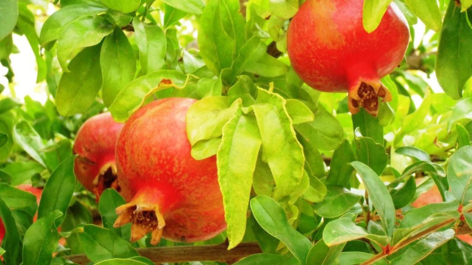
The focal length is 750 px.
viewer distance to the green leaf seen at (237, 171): 41.1 centimeters
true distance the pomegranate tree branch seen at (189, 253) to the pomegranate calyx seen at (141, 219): 5.7 centimeters
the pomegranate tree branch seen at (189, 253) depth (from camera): 49.9 centimeters
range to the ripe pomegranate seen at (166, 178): 43.7 centimeters
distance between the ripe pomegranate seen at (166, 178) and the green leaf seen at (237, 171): 4.9 centimeters
